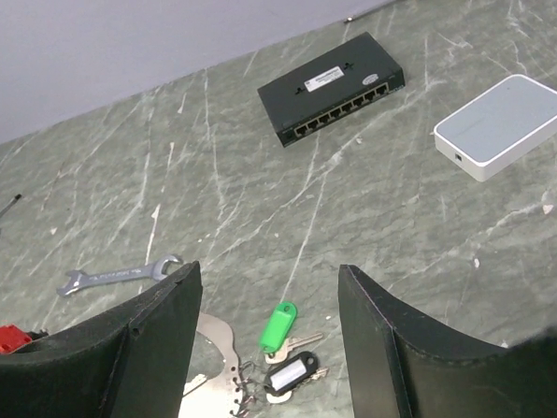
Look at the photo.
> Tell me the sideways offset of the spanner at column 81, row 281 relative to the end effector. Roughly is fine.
24 cm to the left
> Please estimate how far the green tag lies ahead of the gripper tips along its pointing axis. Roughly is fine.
9 cm
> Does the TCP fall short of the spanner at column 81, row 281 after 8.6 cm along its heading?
yes
